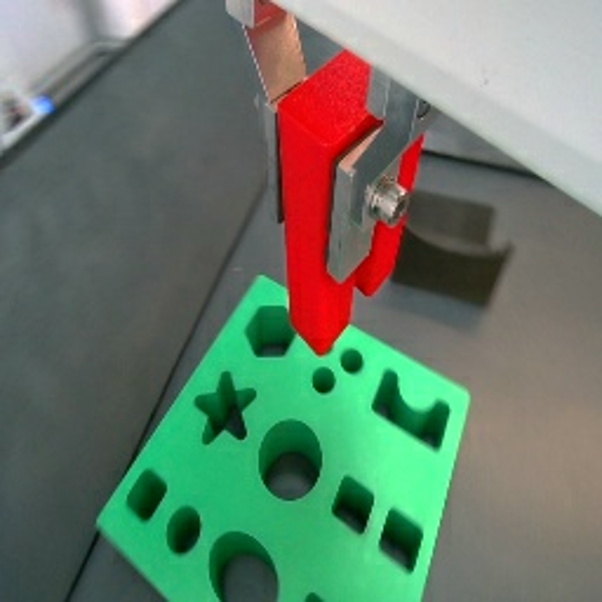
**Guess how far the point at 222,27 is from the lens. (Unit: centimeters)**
55.6 centimeters

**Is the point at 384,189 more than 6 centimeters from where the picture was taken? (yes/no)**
Yes

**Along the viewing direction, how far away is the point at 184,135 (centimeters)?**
46.9 centimeters

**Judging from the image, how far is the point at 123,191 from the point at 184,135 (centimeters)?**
11.0 centimeters

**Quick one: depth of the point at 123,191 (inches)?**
15.7 inches

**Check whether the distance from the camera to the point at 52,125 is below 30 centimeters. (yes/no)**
No

